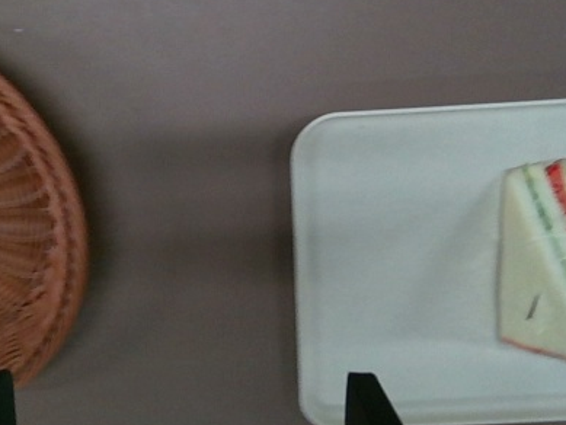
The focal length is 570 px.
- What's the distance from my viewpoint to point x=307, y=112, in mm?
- 414 mm
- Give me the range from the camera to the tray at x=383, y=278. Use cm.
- 45.4 cm
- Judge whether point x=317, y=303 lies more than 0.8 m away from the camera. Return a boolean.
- False
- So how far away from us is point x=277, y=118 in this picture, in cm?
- 41.3 cm
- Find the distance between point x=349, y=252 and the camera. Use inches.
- 17.6 in
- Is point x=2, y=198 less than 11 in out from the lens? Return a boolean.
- False
